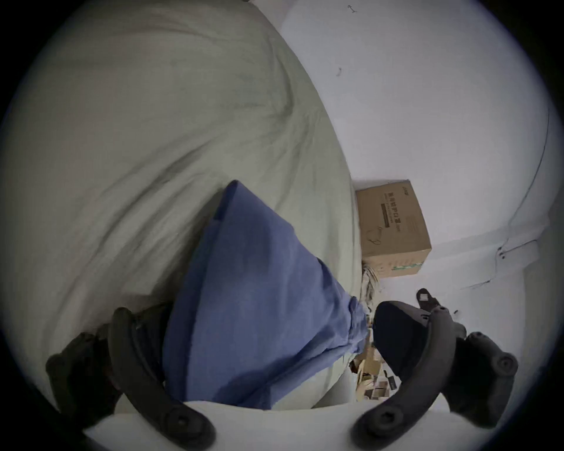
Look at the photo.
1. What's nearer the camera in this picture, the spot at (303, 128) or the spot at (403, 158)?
the spot at (303, 128)
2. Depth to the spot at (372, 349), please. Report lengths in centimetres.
129.3 centimetres
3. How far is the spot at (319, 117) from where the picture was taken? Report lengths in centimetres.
50.3 centimetres
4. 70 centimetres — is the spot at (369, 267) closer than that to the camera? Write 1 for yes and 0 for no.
0
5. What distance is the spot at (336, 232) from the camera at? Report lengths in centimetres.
39.1 centimetres
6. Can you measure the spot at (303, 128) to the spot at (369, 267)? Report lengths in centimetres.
97.4 centimetres
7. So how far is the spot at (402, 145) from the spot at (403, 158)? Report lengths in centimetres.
12.0 centimetres
